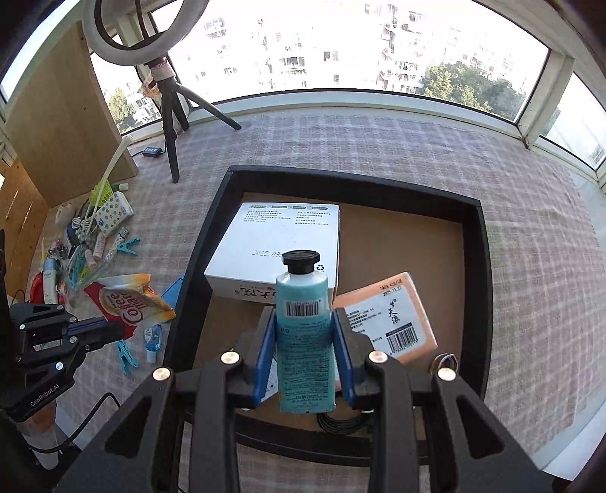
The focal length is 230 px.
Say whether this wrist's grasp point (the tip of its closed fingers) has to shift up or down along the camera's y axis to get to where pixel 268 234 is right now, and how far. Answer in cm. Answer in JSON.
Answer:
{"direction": "up", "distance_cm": 5.7}

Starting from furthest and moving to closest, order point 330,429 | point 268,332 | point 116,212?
point 116,212
point 330,429
point 268,332

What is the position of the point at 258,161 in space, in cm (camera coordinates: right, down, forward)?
(-7.3, -14.9, 35.6)

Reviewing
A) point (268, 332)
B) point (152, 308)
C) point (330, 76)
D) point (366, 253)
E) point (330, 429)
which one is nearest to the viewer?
point (268, 332)

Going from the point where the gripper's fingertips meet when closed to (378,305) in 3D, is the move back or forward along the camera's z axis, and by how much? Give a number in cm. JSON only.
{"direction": "forward", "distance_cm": 7.4}

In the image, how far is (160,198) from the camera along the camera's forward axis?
1.149ft

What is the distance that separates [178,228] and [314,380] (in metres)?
0.309

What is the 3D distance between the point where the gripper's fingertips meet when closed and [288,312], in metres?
0.028

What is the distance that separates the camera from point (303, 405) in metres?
0.104

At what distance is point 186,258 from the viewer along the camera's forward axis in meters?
0.298

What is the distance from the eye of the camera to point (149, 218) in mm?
336

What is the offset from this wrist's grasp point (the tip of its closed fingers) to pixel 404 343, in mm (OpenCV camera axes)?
(91, 46, 58)

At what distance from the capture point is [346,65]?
13.45 inches

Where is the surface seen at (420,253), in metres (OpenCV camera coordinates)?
(0.148, 0.001, 0.270)

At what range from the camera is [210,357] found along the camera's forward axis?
24.2 centimetres

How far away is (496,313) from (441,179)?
0.729ft

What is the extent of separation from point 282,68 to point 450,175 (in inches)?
14.63

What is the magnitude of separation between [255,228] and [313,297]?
17.3 centimetres

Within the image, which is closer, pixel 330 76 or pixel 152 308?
pixel 152 308

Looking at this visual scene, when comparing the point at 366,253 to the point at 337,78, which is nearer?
the point at 366,253

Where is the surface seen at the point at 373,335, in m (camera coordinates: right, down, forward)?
(0.062, 0.074, 0.194)

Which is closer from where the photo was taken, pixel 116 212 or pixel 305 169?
pixel 305 169

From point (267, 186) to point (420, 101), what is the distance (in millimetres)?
388

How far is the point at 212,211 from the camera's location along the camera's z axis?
0.268 m

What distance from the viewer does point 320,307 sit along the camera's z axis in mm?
104

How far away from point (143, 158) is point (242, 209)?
364 mm

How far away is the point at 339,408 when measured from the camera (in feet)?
0.681
